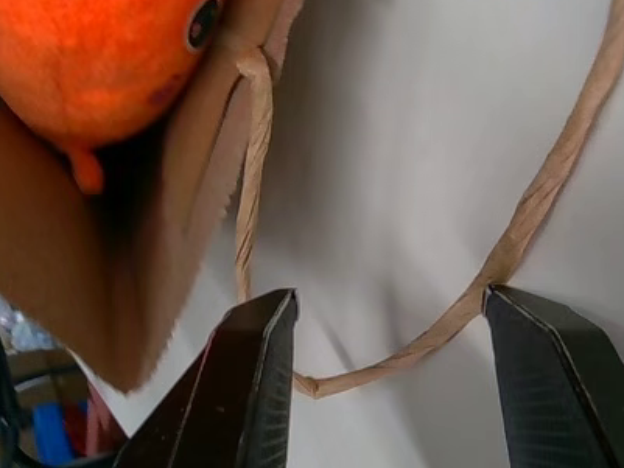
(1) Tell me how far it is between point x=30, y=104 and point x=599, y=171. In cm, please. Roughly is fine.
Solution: 11
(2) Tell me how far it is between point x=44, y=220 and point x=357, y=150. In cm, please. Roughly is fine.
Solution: 7
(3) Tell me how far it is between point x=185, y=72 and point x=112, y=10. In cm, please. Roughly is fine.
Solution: 2
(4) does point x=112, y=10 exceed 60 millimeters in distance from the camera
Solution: yes
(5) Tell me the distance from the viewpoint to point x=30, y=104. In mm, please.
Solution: 126
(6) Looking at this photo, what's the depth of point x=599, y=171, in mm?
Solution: 84
